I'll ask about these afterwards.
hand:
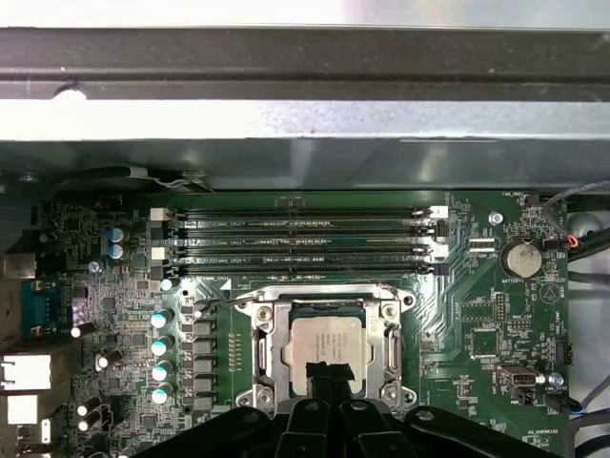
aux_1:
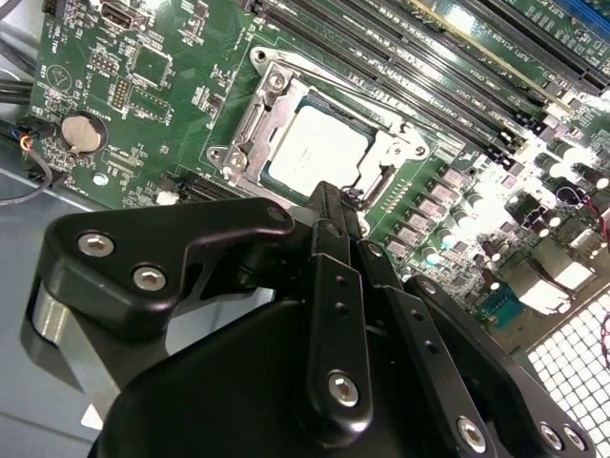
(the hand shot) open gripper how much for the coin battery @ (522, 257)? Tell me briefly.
Best guess: 23 millimeters.
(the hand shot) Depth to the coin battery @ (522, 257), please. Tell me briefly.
Roughly 213 millimeters.
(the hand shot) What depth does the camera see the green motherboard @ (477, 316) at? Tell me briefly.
That's 217 millimeters.
